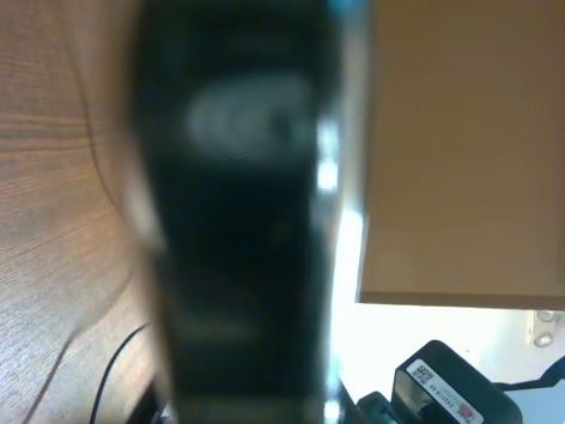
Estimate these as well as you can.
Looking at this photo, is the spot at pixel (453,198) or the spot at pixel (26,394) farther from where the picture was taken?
the spot at pixel (453,198)
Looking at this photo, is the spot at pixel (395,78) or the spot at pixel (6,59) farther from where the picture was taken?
the spot at pixel (395,78)
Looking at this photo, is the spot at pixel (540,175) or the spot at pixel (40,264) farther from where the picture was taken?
the spot at pixel (540,175)
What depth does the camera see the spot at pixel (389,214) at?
approx. 0.858 m
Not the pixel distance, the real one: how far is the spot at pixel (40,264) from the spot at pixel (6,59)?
approx. 0.156 m
